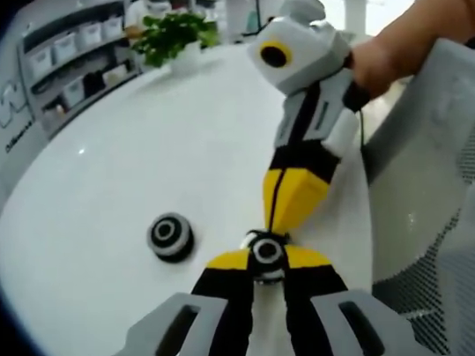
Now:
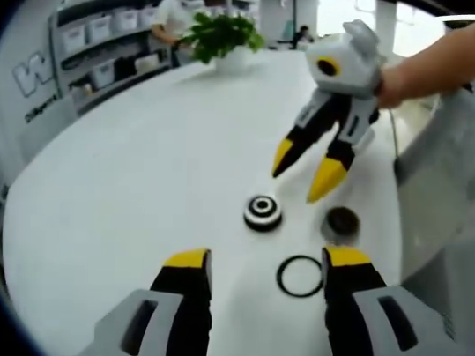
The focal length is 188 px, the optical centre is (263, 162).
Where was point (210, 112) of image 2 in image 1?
[151, 119]
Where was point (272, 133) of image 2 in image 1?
[207, 133]
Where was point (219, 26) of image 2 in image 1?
[168, 26]
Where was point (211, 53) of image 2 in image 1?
[162, 56]
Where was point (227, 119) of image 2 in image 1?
[165, 124]
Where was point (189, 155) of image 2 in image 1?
[120, 172]
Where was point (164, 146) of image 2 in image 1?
[103, 165]
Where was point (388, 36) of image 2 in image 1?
[359, 19]
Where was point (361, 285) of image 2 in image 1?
on the gripper
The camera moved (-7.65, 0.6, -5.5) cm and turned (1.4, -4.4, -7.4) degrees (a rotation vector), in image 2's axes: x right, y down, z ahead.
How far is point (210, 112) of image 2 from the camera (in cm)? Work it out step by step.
Match in image 1: (151, 119)
Lens distortion: too large to triangulate
Depth ≈ 42.9 cm
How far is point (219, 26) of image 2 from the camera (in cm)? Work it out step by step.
Match in image 1: (168, 26)
Lens distortion: too large to triangulate
Depth ≈ 58.6 cm
